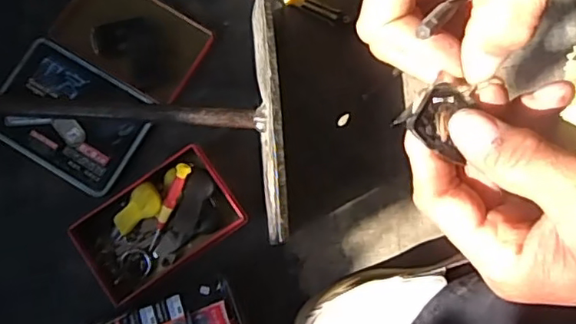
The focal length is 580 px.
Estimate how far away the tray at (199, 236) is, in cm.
58.5
